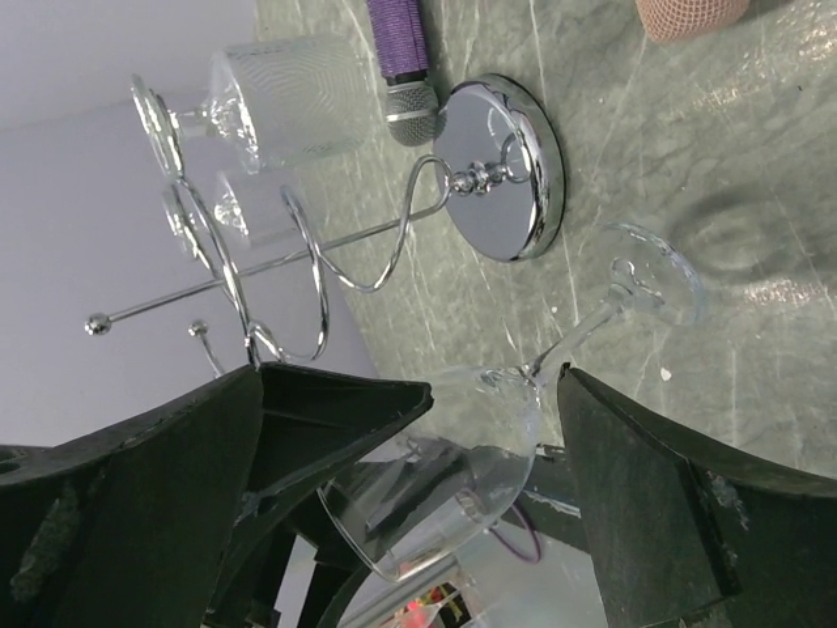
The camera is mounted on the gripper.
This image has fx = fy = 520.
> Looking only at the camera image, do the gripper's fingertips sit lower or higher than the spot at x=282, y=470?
higher
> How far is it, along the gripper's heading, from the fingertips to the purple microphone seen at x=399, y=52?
0.346 m
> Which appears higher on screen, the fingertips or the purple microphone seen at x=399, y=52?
the purple microphone seen at x=399, y=52
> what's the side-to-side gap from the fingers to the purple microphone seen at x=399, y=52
0.021 m left
